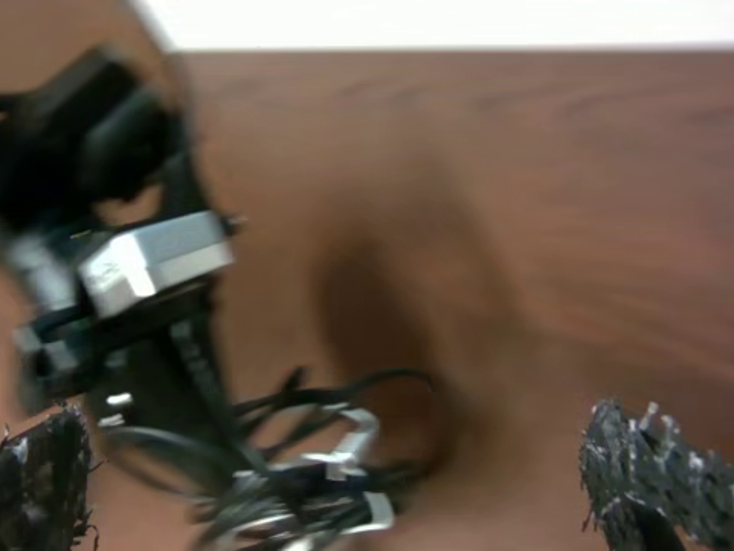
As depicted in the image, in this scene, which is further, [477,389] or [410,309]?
[410,309]

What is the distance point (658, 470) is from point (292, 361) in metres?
0.372

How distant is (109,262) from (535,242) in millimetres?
345

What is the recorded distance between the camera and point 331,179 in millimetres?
556

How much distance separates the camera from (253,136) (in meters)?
0.658

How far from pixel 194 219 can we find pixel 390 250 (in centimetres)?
30.1

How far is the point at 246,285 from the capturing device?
501 mm

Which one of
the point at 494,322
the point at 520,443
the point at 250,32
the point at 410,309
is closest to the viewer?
the point at 520,443

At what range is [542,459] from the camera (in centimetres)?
32.8

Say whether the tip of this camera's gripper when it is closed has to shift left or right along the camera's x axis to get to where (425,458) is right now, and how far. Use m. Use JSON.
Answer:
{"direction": "right", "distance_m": 0.048}

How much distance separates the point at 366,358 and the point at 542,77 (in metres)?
0.362

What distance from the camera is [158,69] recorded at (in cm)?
90.0

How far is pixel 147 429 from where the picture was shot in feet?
0.676

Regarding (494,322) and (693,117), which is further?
(693,117)

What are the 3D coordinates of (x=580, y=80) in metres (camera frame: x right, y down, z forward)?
(0.216, -0.199, 0.522)

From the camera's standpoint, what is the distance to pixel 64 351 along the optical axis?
190mm

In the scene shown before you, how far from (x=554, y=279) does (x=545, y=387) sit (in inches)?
3.58

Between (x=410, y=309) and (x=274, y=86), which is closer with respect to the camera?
(x=410, y=309)

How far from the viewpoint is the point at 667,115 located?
1.511ft

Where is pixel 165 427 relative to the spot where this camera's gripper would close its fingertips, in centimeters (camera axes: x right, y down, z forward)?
(-7.7, 3.0, 10.8)

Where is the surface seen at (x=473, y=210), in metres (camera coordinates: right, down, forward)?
(0.097, -0.060, 0.466)

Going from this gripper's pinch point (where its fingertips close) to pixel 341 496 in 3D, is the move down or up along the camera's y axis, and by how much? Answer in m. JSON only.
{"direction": "down", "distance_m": 0.060}

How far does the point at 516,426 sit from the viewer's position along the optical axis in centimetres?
34.5

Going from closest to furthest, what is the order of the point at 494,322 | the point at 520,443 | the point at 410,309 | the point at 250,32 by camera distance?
the point at 520,443 → the point at 494,322 → the point at 410,309 → the point at 250,32

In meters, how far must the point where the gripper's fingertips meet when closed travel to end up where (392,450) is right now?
0.282

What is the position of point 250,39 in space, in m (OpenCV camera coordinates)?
(-0.195, -0.394, 0.809)

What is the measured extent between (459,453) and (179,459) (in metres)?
0.201
